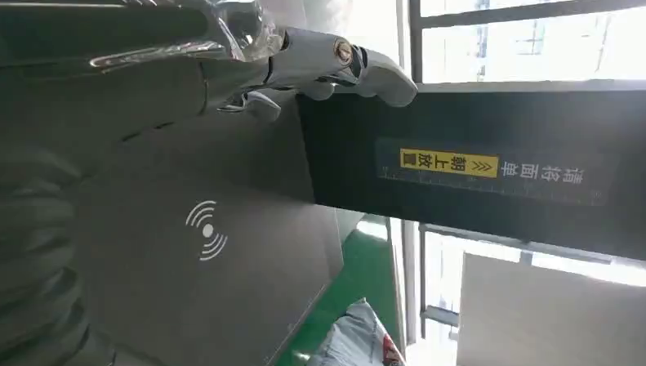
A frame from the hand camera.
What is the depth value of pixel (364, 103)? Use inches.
15.1 inches.
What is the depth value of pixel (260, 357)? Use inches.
16.9 inches.
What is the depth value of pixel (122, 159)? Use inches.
9.9 inches.
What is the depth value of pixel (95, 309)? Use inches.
9.3 inches.
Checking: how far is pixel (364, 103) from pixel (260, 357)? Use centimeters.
32.9 centimeters.
